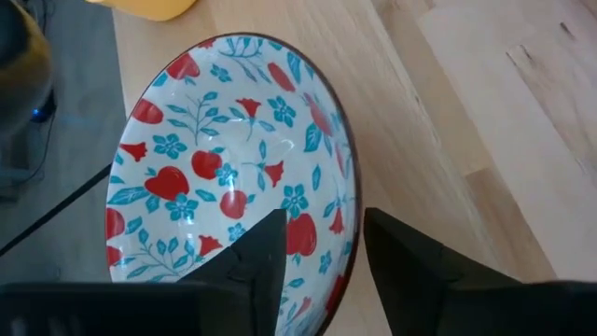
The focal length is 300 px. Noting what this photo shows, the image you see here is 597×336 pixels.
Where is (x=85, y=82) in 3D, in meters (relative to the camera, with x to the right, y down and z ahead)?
(-1.709, -0.702, 2.372)

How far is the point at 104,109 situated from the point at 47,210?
1045mm

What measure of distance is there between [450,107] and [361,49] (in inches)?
5.91

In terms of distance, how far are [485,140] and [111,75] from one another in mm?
2556

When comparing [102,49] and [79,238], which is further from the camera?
[102,49]

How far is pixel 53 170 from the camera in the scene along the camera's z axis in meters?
2.470

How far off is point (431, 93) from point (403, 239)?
0.220 m

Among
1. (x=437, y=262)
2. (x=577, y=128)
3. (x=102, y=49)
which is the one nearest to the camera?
(x=437, y=262)

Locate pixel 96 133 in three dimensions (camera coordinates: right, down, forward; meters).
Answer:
(-1.492, -0.271, 2.188)

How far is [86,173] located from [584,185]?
8.723ft

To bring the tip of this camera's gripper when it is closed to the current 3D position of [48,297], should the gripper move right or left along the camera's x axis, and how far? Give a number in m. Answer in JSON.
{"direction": "left", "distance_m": 0.039}

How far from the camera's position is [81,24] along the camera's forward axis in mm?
2538

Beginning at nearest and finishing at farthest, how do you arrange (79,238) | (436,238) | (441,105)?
(436,238) < (441,105) < (79,238)

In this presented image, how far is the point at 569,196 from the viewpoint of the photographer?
0.206 meters

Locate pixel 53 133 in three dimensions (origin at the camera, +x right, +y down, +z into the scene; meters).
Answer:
(-2.118, -0.318, 2.561)

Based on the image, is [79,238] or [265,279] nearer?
[265,279]

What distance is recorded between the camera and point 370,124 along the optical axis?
5.21 inches

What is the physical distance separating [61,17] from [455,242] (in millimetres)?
3798

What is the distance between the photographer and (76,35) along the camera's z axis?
2.567 metres

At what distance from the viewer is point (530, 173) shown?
0.219m

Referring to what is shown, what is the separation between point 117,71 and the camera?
213.5 centimetres

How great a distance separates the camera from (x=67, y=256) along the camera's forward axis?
2188mm

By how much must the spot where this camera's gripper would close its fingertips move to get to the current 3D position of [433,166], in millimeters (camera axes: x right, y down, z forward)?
(42, -21, 8)

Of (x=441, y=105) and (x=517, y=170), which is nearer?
(x=517, y=170)

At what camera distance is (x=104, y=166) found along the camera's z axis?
2.075m

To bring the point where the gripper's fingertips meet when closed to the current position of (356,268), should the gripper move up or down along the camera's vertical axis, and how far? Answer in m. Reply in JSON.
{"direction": "down", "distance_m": 0.022}

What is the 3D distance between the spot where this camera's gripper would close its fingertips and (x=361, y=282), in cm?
3.5
